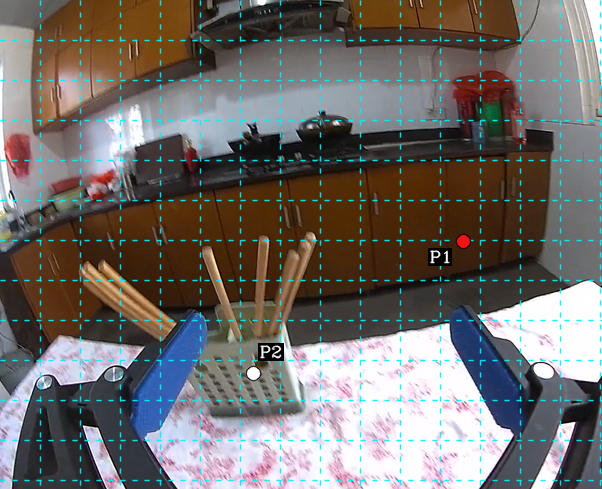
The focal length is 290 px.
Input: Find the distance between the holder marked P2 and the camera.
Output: It's 0.30m away.
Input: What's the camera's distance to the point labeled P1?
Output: It's about 1.42m away.
